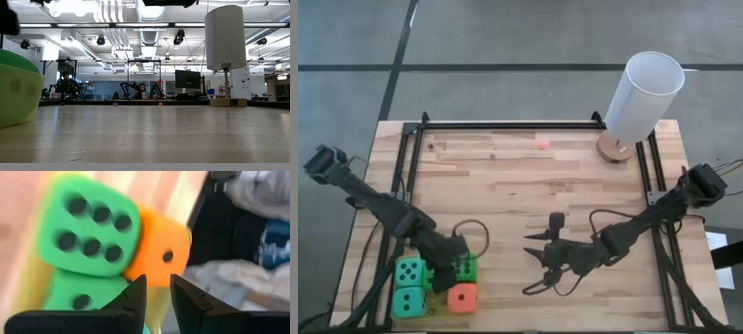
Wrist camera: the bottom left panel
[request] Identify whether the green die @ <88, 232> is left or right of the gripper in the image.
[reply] left
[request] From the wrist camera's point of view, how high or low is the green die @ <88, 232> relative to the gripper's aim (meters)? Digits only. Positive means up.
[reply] 0.031
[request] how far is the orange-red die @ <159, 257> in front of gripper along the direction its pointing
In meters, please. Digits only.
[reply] 0.060
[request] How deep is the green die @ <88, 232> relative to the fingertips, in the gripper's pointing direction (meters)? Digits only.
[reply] 0.021
